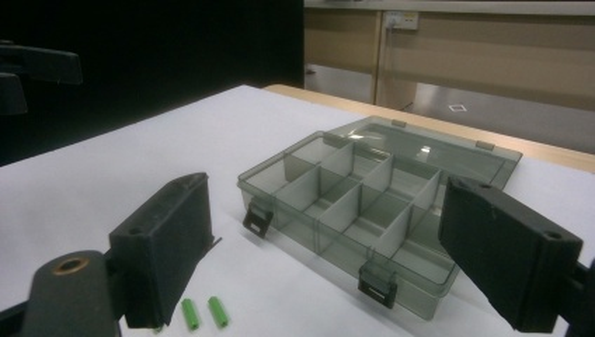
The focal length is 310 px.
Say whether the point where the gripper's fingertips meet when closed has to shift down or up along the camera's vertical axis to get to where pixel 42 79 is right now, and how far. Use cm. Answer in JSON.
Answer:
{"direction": "up", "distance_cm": 8.0}

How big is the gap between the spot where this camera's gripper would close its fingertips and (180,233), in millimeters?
55

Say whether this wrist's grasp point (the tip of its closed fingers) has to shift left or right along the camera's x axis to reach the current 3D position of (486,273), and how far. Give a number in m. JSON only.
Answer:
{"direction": "right", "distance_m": 0.040}

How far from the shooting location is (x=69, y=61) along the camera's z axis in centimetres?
24.9

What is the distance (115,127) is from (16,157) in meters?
0.154

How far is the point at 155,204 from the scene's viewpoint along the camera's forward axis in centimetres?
7.3

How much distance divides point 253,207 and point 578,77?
0.986 metres

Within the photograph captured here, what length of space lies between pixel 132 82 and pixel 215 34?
0.218 meters

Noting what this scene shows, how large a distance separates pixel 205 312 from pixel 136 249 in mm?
184

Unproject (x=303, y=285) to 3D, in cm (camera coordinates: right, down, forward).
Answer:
(0.5, 9.0, 23.3)

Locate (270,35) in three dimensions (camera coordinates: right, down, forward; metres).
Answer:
(-0.072, -0.355, 0.816)

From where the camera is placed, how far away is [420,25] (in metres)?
1.142

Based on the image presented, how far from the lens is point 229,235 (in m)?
0.284

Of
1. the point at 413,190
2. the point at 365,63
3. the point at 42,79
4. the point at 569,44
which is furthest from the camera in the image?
the point at 365,63

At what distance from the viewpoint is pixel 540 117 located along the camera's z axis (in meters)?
1.858

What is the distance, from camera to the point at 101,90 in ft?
1.788

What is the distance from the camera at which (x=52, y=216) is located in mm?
319

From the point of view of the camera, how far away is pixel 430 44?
1130 millimetres

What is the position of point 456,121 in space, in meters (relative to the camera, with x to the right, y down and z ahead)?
(0.984, -0.288, 1.870)

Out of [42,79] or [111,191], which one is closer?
[42,79]

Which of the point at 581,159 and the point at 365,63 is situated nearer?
the point at 581,159

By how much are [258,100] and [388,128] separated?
256 mm

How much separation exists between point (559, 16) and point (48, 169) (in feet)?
3.763

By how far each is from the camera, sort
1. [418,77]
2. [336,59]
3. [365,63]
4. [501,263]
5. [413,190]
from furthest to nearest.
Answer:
[336,59] > [365,63] > [418,77] > [413,190] > [501,263]

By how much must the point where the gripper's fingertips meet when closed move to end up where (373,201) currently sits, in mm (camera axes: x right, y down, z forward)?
(59, 23, 158)

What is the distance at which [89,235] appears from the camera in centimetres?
29.2
